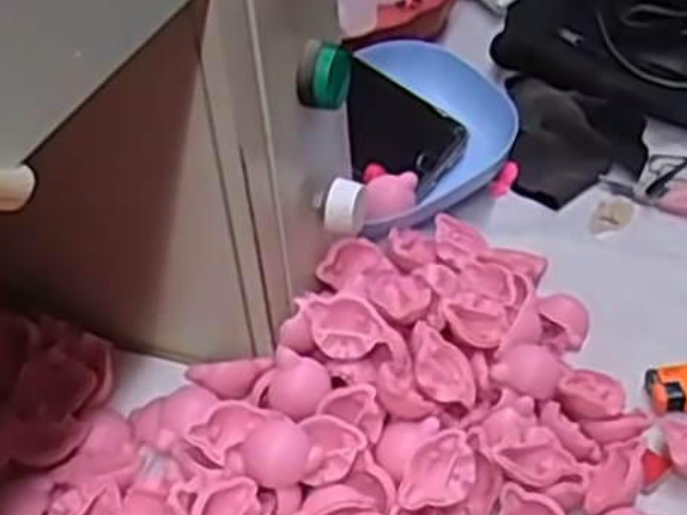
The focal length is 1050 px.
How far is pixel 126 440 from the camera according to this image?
464 millimetres

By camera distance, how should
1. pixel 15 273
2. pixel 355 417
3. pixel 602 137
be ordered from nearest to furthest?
pixel 355 417 → pixel 15 273 → pixel 602 137

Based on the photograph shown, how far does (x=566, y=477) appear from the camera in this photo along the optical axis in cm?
43.3

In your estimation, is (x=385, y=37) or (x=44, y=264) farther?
(x=385, y=37)

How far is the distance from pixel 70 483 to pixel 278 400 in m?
0.09

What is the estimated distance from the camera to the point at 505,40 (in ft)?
2.21

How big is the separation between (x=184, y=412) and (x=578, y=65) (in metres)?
0.35

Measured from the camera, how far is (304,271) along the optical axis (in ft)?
1.64

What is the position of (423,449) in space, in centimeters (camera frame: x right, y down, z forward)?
(3.4, 8.0, 43.8)

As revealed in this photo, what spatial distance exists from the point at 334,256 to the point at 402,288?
38mm

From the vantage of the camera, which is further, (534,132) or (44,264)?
(534,132)

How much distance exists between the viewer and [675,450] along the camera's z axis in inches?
17.56

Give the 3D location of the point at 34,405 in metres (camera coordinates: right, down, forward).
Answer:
(-0.132, 0.063, 0.463)

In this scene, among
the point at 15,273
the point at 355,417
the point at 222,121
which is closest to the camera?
the point at 222,121

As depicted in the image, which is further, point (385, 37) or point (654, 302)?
point (385, 37)

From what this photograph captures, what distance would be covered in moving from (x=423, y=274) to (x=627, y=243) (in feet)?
0.43

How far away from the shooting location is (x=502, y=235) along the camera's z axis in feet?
1.89

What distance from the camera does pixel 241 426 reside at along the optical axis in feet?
1.46

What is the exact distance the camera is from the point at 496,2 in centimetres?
78.0

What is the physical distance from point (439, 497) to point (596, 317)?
0.15 meters

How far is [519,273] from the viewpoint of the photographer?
21.11 inches

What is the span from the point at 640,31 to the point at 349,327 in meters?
0.36

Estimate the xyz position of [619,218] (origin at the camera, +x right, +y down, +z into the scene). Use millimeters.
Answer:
(156, -22, 585)
